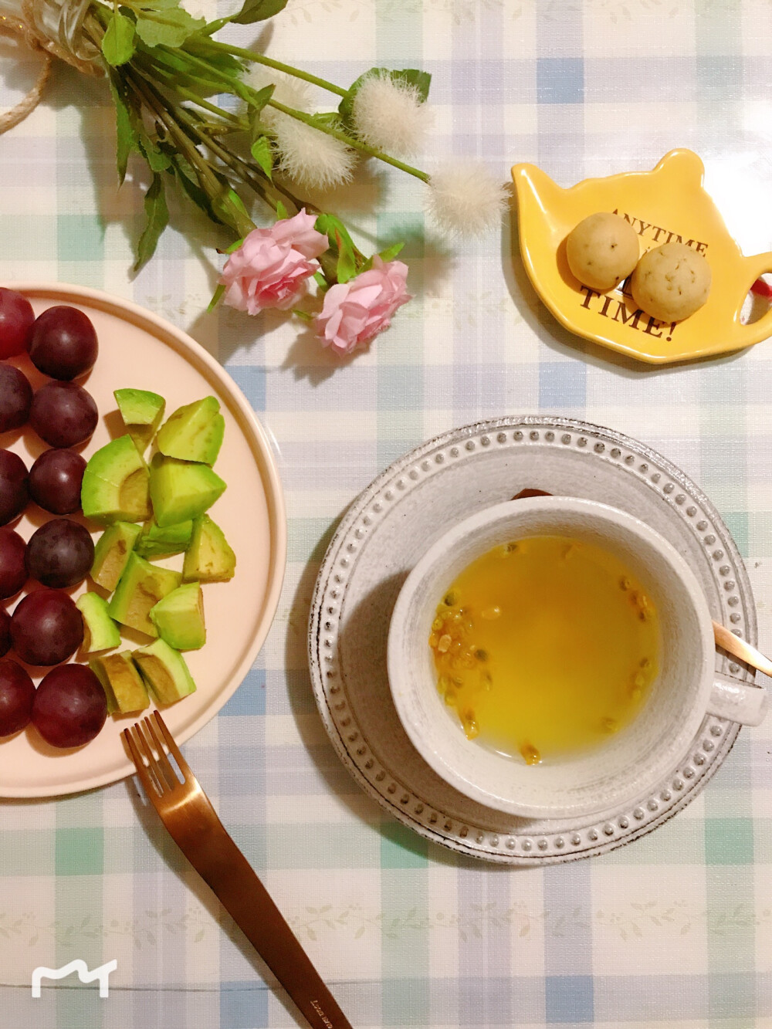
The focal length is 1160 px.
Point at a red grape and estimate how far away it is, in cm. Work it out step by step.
Location: (69, 706)
Endpoints: (60, 746), (79, 665)
Size in the image = √((79 - 60)² + (746 - 665)²) = 83 px
Actual size ≈ 2.8 cm
Depth = focal length × actual size / size in the image = 1160 × 2.8 / 83 = 39.1 cm
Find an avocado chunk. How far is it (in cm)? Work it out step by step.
Location: (116, 484)
Endpoints: (114, 521), (119, 436)
Size in the image = √((119 - 114)² + (521 - 436)²) = 85 px
Actual size ≈ 2.9 cm
Depth = focal length × actual size / size in the image = 1160 × 2.9 / 85 = 39.6 cm
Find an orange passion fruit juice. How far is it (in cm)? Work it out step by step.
Location: (545, 648)
Endpoints: (441, 692), (650, 600)
Size in the image = √((650 - 441)² + (692 - 600)²) = 228 px
Actual size ≈ 7.7 cm
Depth = focal length × actual size / size in the image = 1160 × 7.7 / 228 = 39.2 cm
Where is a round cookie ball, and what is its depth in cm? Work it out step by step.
Location: (602, 250)
Endpoints: (591, 288), (614, 214)
Size in the image = √((614 - 591)² + (288 - 214)²) = 77 px
Actual size ≈ 2.7 cm
Depth = focal length × actual size / size in the image = 1160 × 2.7 / 77 = 40.7 cm
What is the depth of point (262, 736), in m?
0.421
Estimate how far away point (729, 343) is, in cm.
41.4
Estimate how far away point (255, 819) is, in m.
0.422
